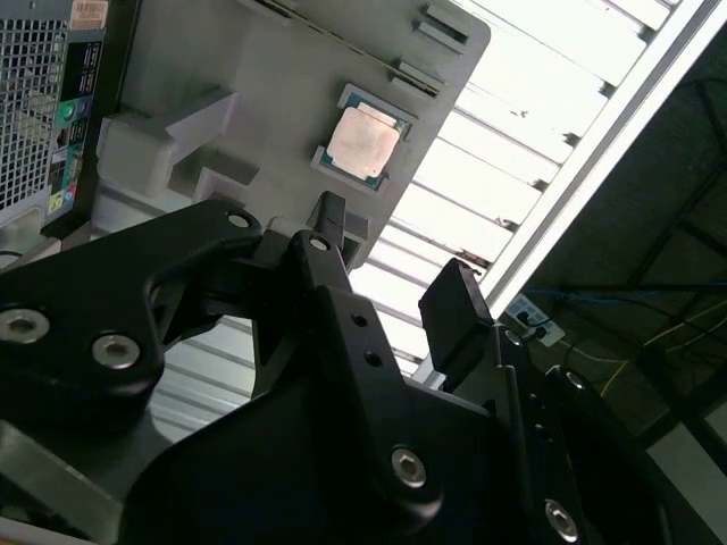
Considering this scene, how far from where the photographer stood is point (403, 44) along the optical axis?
0.302 meters

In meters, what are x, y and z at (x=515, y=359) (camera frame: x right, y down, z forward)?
(0.037, 0.021, 0.107)

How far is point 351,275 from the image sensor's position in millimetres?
395

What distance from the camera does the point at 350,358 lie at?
7.5 centimetres

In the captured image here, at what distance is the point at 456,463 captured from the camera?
7.5 centimetres

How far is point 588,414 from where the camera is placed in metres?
0.099

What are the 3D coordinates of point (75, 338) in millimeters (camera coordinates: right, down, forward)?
(-39, 9, 61)

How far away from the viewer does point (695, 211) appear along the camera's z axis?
3.956 ft

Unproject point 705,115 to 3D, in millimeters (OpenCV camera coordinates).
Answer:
(844, -380, 1090)

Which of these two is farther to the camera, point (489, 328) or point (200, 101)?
point (200, 101)

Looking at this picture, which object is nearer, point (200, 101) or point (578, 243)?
point (200, 101)

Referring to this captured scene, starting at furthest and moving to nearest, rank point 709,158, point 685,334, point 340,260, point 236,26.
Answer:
point 685,334 → point 709,158 → point 236,26 → point 340,260

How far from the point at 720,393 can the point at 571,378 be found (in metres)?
1.393

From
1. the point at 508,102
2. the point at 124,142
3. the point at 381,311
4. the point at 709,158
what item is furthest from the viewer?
the point at 709,158

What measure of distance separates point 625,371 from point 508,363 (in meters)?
1.645

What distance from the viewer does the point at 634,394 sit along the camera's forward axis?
1531 millimetres

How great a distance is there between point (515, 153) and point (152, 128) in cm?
25.6

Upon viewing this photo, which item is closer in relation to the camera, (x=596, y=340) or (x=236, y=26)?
(x=236, y=26)

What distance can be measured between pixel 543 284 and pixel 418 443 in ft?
4.441

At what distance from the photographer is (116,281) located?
0.073 meters

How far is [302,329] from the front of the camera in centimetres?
9.1

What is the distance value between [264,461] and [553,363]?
156.2 centimetres

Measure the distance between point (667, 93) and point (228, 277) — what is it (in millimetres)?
354
